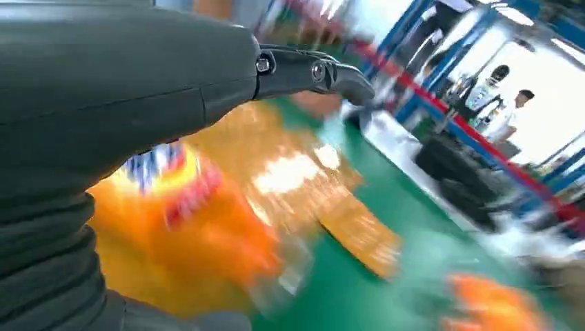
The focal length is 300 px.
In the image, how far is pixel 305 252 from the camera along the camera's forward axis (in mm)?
334

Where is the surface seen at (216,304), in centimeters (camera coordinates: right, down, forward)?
(-6.1, 10.5, 22.5)

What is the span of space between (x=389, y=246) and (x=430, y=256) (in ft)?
0.365

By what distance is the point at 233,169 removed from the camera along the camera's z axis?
14.64 inches

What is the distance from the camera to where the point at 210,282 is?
0.773ft

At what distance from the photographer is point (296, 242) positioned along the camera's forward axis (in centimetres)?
33.8

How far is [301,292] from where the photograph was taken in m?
0.284

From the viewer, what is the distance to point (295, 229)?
1.163ft

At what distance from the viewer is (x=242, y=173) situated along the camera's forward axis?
0.379 metres

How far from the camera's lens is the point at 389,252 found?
43.9 centimetres

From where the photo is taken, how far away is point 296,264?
0.311m

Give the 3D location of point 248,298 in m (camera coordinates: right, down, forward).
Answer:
(-0.041, 0.109, 0.245)

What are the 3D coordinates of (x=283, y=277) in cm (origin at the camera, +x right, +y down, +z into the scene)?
(-1.3, 10.7, 28.7)
